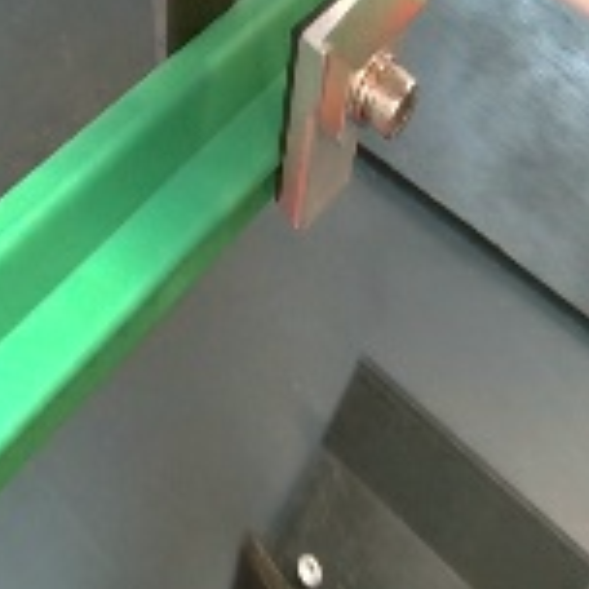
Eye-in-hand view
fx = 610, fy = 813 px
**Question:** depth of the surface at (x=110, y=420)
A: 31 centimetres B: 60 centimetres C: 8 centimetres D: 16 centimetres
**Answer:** A

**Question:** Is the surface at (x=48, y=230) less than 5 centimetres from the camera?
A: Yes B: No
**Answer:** B

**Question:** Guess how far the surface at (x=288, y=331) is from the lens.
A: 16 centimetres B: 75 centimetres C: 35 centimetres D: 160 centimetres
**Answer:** C

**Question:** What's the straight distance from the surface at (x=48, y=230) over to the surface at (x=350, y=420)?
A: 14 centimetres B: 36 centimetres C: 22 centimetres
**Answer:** C

